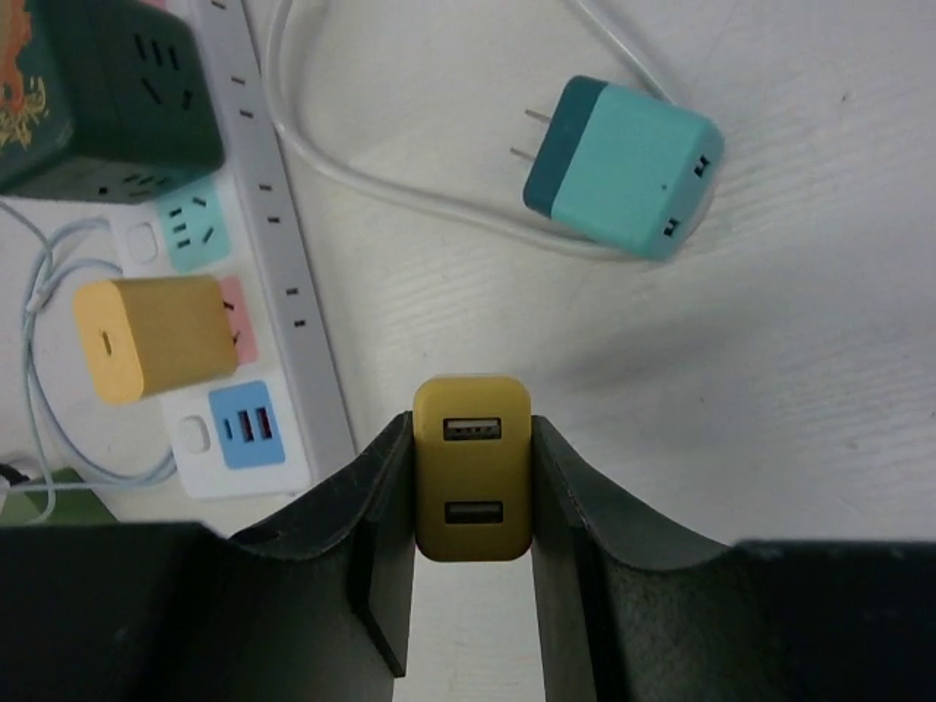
Told to pick the object farther right in the photo, which should the robot choose: the white power strip or the yellow plug seen at <473, 423>?

The yellow plug.

A point further along the ray from the two-tone teal plug seen at <625, 164> past the yellow plug seen at <473, 423> lies on which side of the yellow plug seen at <473, 423>, right or left?

Left.

After flipping this image so top swaps with bottom, is the white power strip on the left or right?

Left.

A vertical partition drawn in the image halfway between the dark green cube seen at <108, 120> and the two-tone teal plug seen at <625, 164> splits the picture in two. Which part holds the two-tone teal plug seen at <625, 164>: right or left?

Right.

Cropping in from just one edge, from which edge, top or bottom, would the dark green cube seen at <108, 120> survive longer than the yellow plug seen at <473, 423>?

Bottom.

Which way should the gripper drift, left or right, to bump into the dark green cube seen at <108, 120>?

Left.

